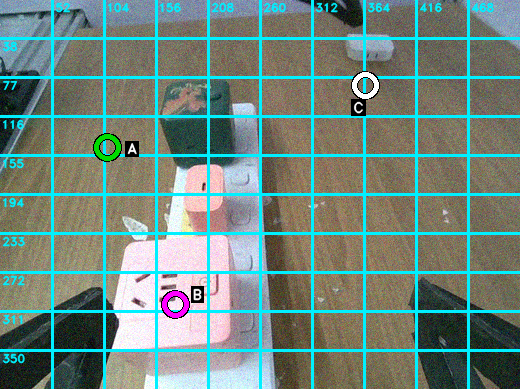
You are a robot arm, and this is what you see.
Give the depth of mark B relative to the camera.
Mark B sits 15.6 cm from the camera.
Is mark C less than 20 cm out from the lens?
no
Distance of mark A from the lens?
The depth of mark A is 35.9 cm.
